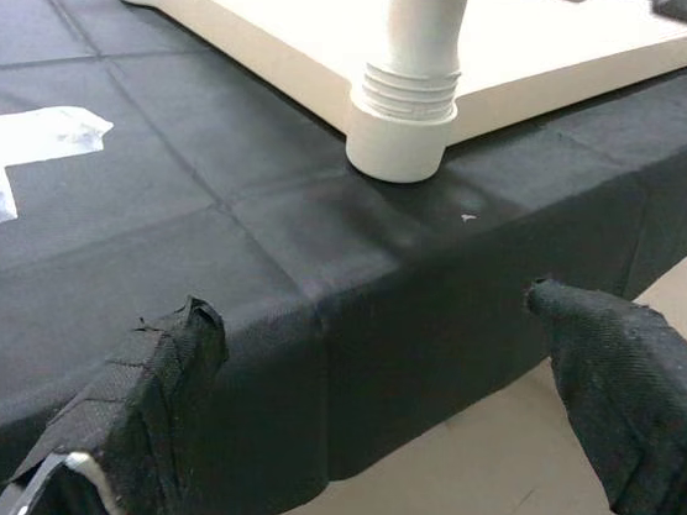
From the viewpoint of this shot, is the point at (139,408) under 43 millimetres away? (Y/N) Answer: N
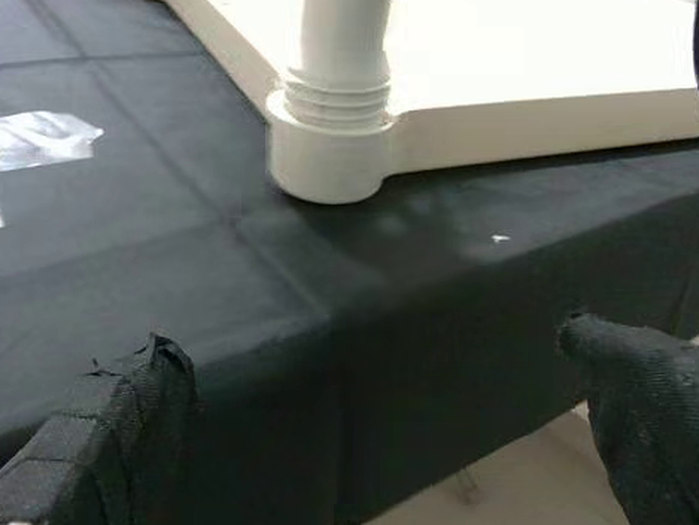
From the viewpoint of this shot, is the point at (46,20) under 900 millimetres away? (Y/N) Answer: Y
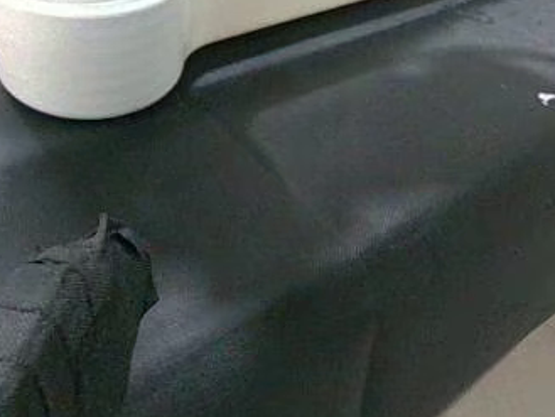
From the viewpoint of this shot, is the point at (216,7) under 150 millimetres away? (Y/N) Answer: N
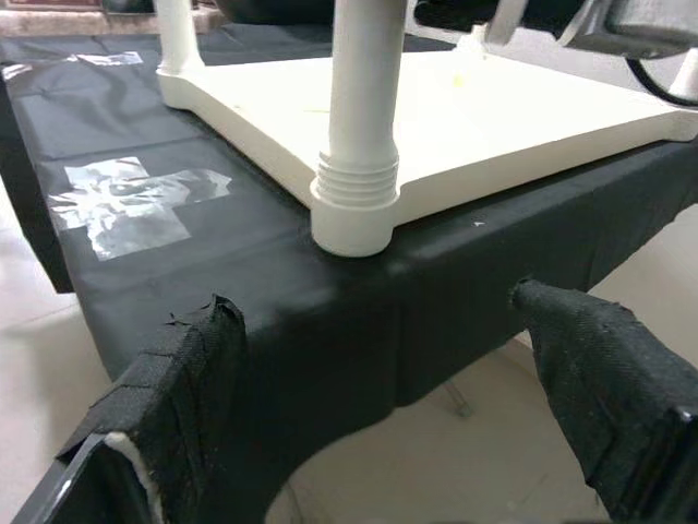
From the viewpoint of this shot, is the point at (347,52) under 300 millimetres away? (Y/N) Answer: Y
